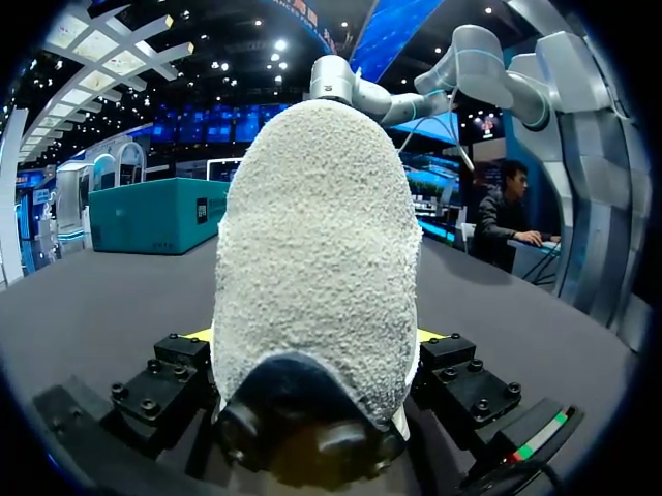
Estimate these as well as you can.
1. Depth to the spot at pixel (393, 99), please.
513 mm
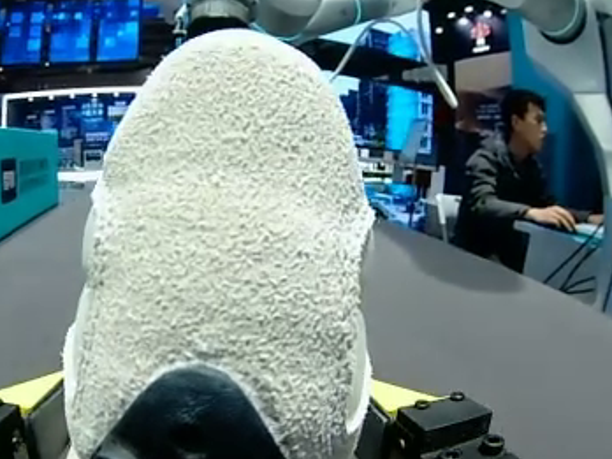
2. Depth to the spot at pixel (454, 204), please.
1803 mm
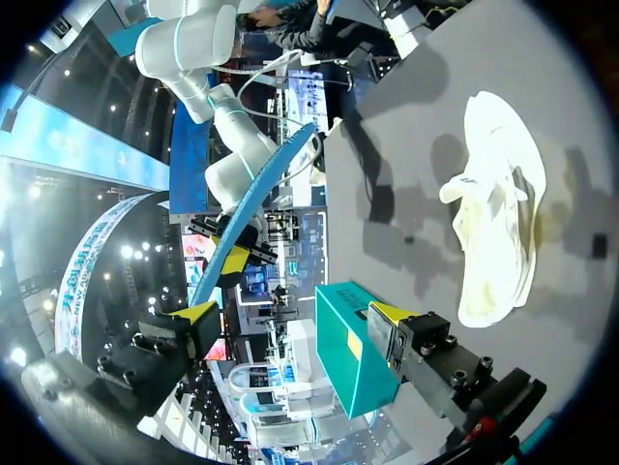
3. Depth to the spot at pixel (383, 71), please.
1329 mm
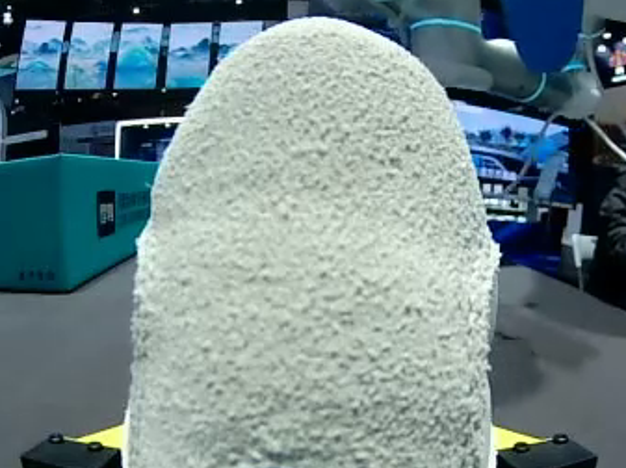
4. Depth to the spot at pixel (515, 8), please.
245 mm
